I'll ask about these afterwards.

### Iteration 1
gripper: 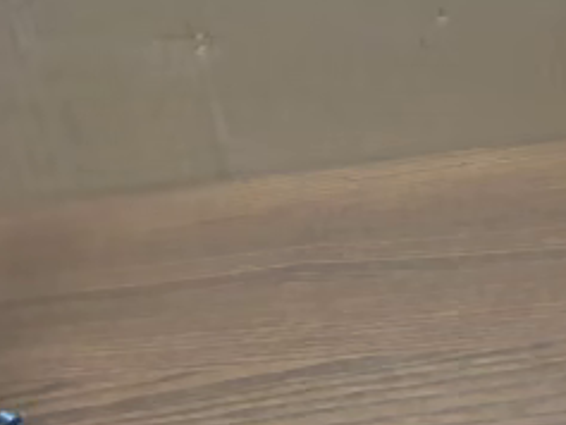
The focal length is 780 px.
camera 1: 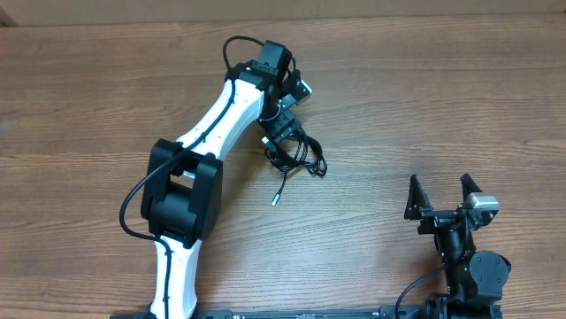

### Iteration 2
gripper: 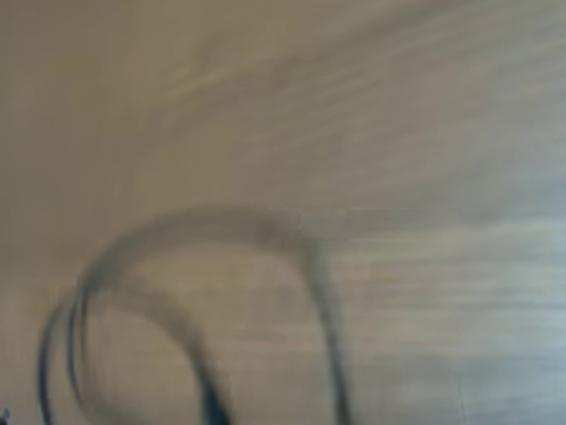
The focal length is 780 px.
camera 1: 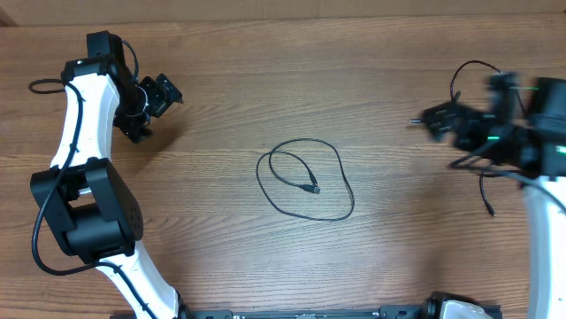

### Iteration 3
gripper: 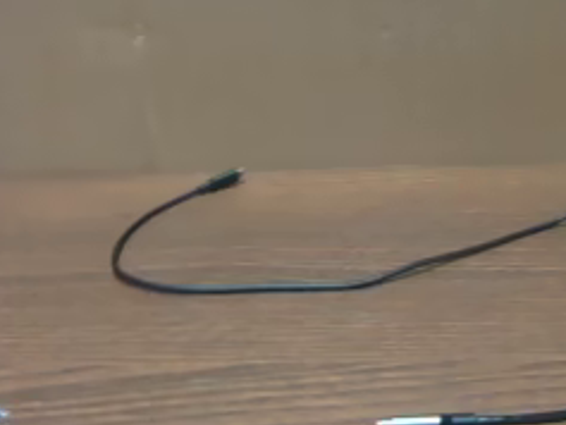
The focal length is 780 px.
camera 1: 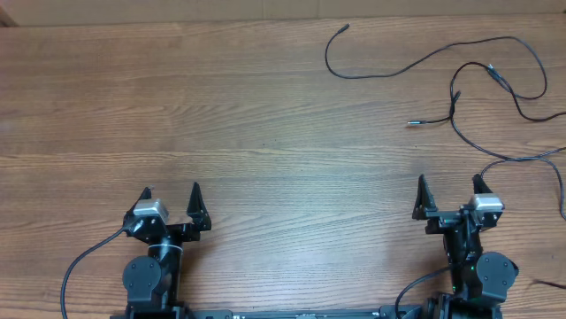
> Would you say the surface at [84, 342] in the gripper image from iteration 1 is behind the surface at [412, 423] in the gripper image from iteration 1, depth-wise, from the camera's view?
Yep
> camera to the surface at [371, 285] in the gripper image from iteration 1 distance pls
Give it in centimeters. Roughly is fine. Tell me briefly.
That's 47 cm.
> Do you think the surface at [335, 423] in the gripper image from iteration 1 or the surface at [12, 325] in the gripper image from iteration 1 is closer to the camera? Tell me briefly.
The closer one is the surface at [335, 423] in the gripper image from iteration 1.
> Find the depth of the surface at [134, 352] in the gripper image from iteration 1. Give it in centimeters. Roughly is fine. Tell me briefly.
Estimated at 47 cm.
